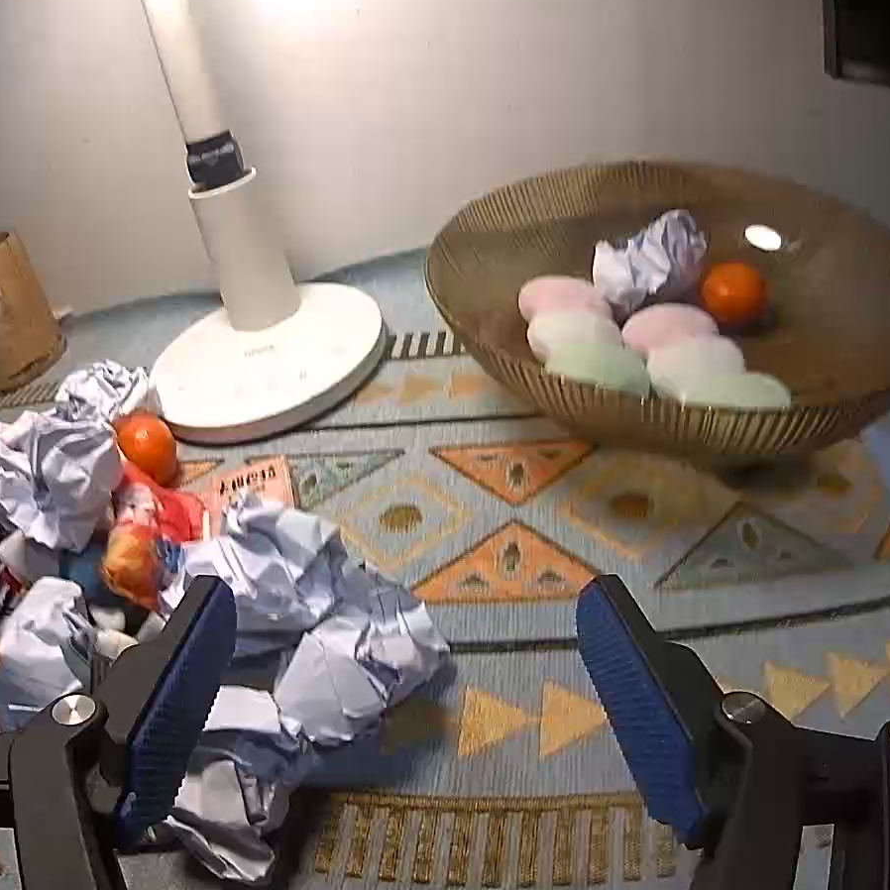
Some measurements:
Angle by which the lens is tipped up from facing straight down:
49°
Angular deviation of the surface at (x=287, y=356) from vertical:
88°
